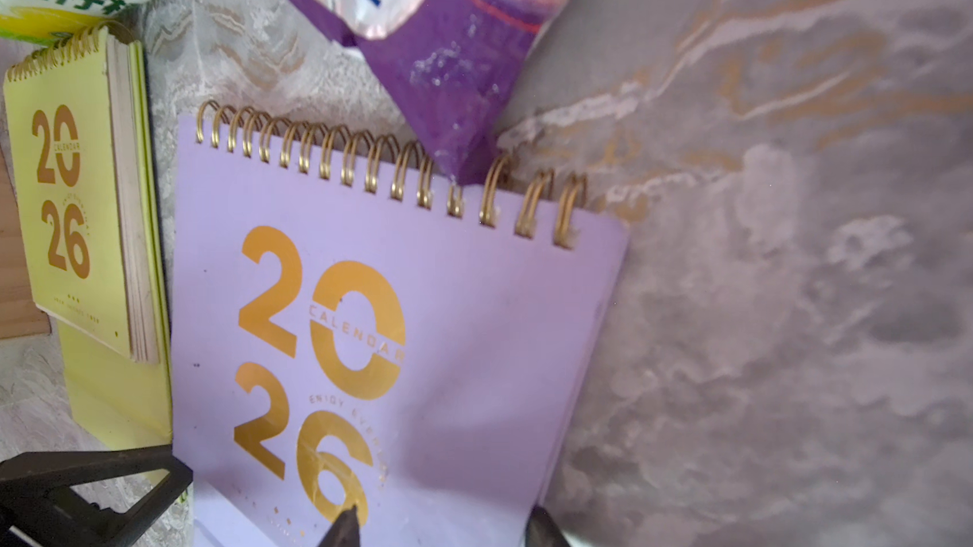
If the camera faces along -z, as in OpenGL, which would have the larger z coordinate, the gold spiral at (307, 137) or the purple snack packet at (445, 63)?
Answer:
The purple snack packet.
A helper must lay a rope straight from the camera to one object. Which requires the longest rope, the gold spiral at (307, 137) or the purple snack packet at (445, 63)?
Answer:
The gold spiral.
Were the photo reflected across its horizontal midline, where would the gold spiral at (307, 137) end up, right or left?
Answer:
Left.
